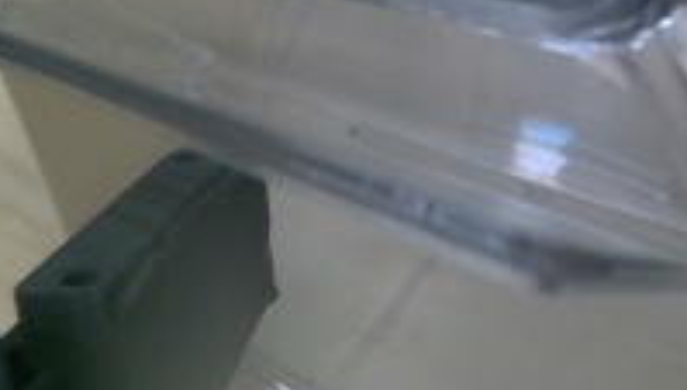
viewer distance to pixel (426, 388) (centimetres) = 25.9
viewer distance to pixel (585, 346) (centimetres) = 24.8
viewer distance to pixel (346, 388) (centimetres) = 26.9
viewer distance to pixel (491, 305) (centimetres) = 27.2
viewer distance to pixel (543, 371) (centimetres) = 24.9
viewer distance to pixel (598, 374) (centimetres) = 24.0
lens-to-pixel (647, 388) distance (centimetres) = 23.2
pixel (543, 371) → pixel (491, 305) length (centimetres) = 3.2
